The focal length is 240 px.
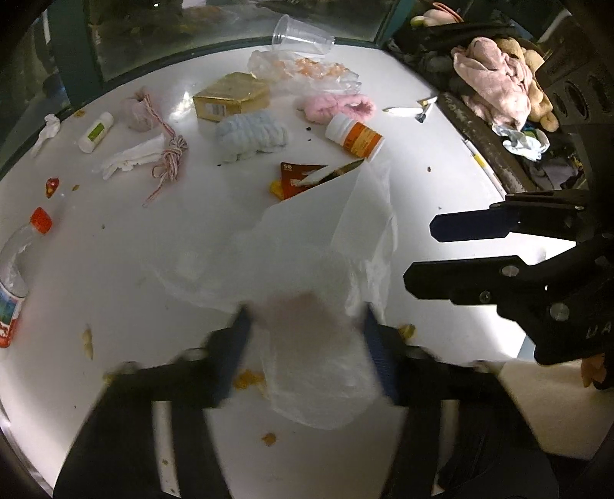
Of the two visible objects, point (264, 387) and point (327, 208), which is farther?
point (264, 387)

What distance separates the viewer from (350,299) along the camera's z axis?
0.11 metres

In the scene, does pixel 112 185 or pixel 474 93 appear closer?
pixel 112 185

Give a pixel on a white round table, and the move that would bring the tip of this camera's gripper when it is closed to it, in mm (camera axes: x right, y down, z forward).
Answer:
[115,250], offset (-192, -34, 52)

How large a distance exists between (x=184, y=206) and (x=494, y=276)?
250mm

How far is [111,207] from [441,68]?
796 mm

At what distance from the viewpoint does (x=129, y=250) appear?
18.7 centimetres

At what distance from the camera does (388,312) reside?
220mm

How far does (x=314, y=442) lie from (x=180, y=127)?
1.281 ft

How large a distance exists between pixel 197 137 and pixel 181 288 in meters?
0.19

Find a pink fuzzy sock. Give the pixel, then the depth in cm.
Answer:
[340,108], 28.6 cm

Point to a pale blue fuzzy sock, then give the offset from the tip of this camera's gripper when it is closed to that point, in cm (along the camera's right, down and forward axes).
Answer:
(251,134), offset (-5.5, -15.4, 9.0)

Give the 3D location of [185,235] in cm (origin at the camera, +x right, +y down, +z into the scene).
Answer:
(-11.4, -1.4, 20.6)

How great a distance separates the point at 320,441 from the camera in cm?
16.0

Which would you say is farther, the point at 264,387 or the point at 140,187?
the point at 140,187

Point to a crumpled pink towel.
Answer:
[495,85]

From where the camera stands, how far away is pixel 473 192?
33.5cm

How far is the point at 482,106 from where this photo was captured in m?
0.40

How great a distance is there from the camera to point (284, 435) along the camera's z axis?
0.517 feet

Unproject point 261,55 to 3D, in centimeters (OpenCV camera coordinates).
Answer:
(-5.5, -24.7, 22.2)

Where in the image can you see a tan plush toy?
(537, 96)

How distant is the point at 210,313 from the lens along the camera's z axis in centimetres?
18.6
